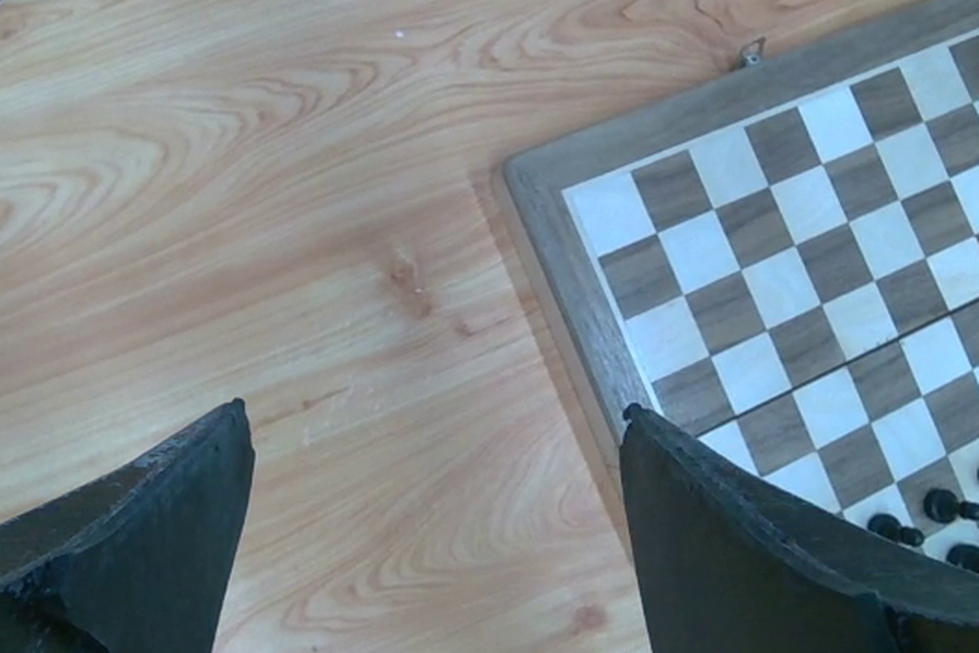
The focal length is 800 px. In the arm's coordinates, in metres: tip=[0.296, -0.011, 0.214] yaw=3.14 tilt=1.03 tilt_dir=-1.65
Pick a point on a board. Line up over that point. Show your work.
Board: at (835, 273)
Going straight down, the gripper lands at: (371, 429)
Gap right in the picture ≈ 0.210 m
Gap up in the picture ≈ 0.073 m
Picture right, in the arm's axes = (cos(yaw), sin(yaw)) = (cos(3.14), sin(3.14)) = (-1.000, 0.002)
Picture up, in the arm's axes = (-sin(yaw), cos(yaw)) = (-0.002, -1.000)
Move = gap right × picture right + gap up × picture up = 0.210 × (-1.000, 0.002) + 0.073 × (-0.002, -1.000) = (-0.210, -0.073) m
Goal = tip + move = (0.296, -0.011) + (-0.210, -0.073) = (0.086, -0.084) m
Length of the move = √((-0.210)² + (-0.073)²) = 0.222 m
Already lined up (within 0.02 m)? 0.222 ≥ 0.02, so no
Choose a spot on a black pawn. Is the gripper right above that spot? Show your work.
Black pawn: at (944, 505)
Going straight down, the gripper lands at: (371, 429)
Gap right in the picture ≈ 0.259 m
Gap up in the picture ≈ -0.032 m
Picture right, in the arm's axes = (cos(yaw), sin(yaw)) = (cos(3.14), sin(3.14)) = (-1.000, 0.002)
Picture up, in the arm's axes = (-sin(yaw), cos(yaw)) = (-0.002, -1.000)
Move = gap right × picture right + gap up × picture up = 0.259 × (-1.000, 0.002) + (-0.032) × (-0.002, -1.000) = (-0.259, 0.033) m
Goal = tip + move = (0.296, -0.011) + (-0.259, 0.033) = (0.037, 0.022) m
Length of the move = √((-0.259)² + 0.033²) = 0.261 m
Lined up (within 0.02 m)? 0.261 ≥ 0.02, so no
